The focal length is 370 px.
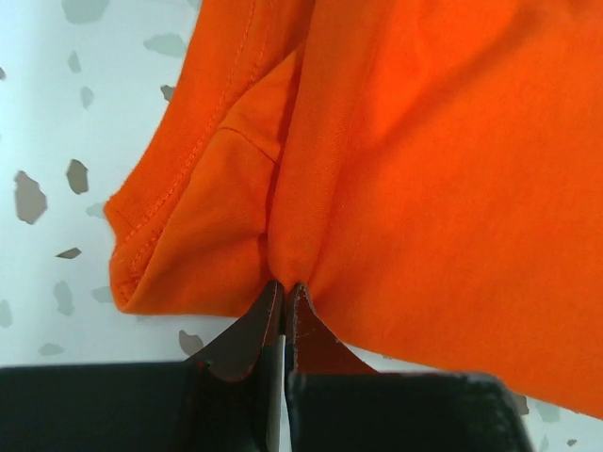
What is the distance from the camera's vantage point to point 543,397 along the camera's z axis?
0.559ft

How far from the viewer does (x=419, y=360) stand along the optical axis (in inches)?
6.49

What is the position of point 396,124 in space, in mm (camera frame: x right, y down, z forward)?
(39, -46, 162)

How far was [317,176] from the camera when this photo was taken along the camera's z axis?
15.1cm

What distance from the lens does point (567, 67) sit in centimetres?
16.7

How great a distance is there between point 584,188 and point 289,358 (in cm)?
17.0

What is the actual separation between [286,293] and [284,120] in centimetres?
7.2

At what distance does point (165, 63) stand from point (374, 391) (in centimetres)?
15.9

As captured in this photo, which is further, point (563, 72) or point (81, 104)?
point (563, 72)

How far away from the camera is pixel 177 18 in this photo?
5.98 inches

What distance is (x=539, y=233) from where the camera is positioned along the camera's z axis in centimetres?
17.0

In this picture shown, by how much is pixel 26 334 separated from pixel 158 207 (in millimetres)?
73

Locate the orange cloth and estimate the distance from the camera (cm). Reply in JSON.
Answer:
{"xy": [424, 169], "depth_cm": 16.3}

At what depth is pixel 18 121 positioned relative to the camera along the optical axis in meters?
0.144

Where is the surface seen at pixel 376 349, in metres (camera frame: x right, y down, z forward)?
(0.031, 0.054, 0.163)

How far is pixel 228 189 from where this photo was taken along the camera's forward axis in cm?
14.9
